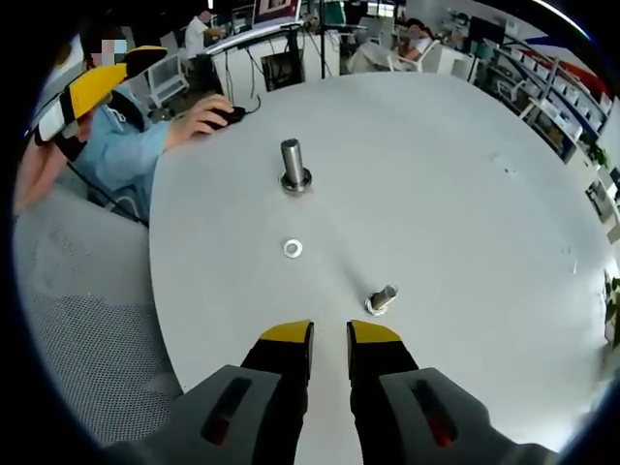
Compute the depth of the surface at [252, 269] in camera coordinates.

That's 7.7 inches.

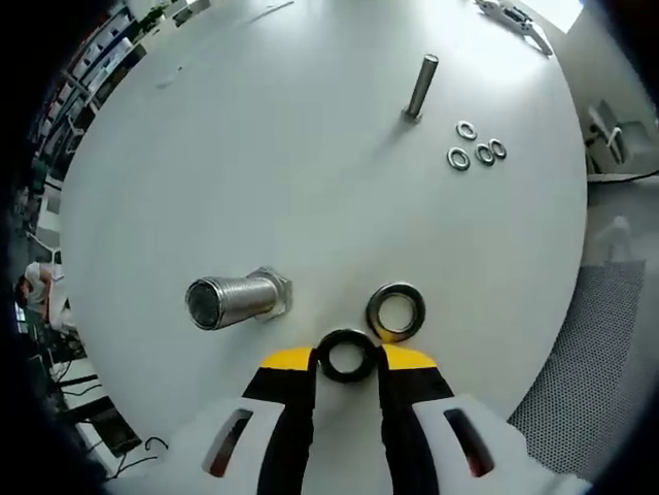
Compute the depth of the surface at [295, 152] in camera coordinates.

That's 5.6 inches.

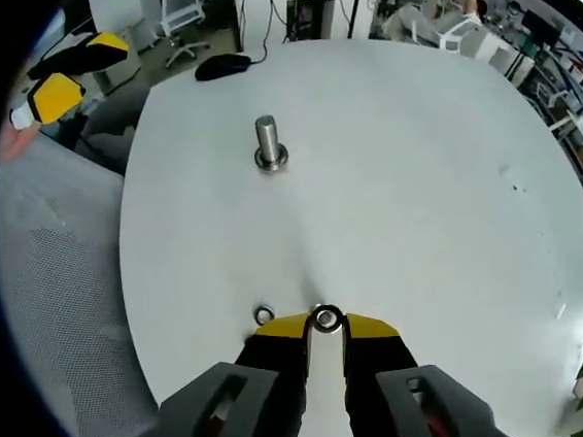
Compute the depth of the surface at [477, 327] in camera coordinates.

That's 6.1 inches.

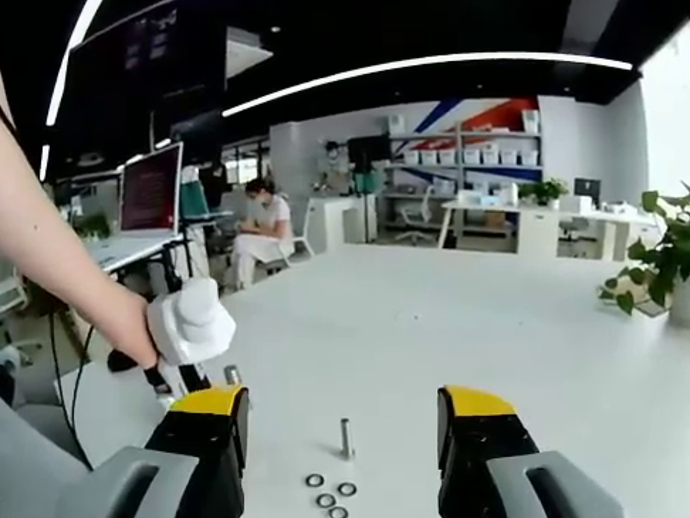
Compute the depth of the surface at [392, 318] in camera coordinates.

That's 24.3 inches.

